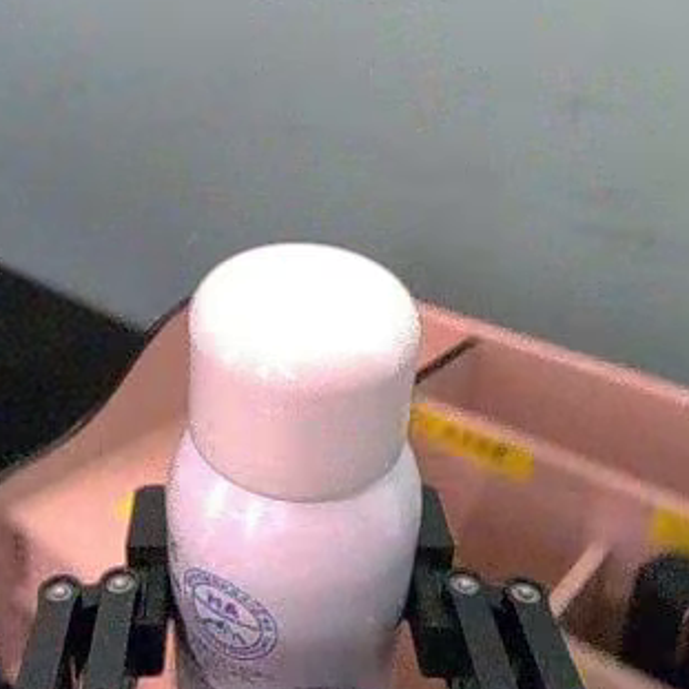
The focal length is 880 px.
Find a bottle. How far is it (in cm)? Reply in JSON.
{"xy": [291, 488], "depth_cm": 12.0}
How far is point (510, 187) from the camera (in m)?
0.441
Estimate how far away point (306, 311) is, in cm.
11.7
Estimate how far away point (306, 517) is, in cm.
12.2
